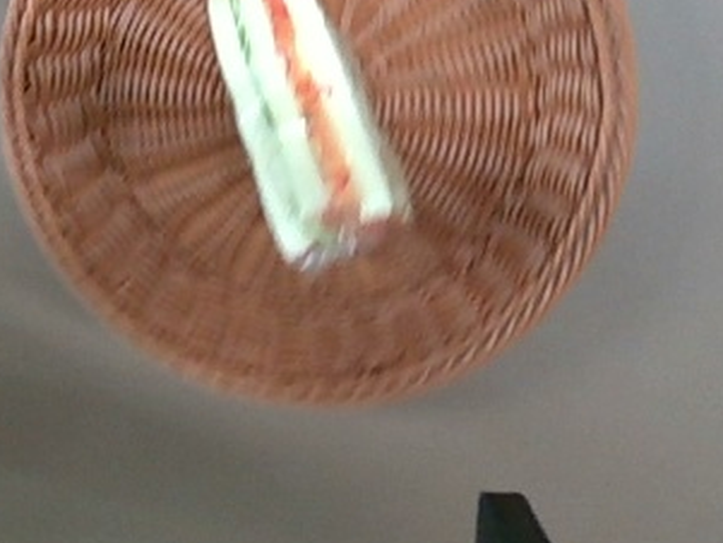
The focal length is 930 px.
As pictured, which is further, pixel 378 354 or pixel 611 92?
pixel 378 354

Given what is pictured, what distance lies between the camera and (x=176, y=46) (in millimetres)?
456

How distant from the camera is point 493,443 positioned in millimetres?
538

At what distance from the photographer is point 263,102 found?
15.49 inches

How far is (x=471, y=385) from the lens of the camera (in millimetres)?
527

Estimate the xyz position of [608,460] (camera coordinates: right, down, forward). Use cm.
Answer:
(13.6, 10.4, 53.9)

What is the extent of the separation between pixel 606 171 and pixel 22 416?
35.6 cm

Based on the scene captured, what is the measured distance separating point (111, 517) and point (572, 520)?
27.1 cm

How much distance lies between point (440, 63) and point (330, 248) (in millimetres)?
135

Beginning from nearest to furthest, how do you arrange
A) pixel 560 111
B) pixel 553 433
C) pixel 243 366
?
1. pixel 560 111
2. pixel 243 366
3. pixel 553 433

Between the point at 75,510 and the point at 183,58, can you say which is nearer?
the point at 183,58

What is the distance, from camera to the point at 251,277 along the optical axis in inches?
19.47

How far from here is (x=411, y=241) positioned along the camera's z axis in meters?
0.49

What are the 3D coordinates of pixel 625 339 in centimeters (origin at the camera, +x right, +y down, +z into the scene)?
(14.0, 3.6, 51.5)

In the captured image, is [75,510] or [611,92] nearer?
[611,92]

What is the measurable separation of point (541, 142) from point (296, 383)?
6.72 inches

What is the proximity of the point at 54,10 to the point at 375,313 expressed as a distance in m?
0.22

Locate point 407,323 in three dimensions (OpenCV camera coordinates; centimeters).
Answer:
(2.2, 2.6, 48.3)

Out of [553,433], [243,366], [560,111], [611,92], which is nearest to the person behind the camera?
[611,92]

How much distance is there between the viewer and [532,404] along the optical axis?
20.84 inches

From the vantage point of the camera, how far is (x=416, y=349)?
1.552 feet

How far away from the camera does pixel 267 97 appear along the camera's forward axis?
15.44 inches

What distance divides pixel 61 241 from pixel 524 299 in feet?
0.74
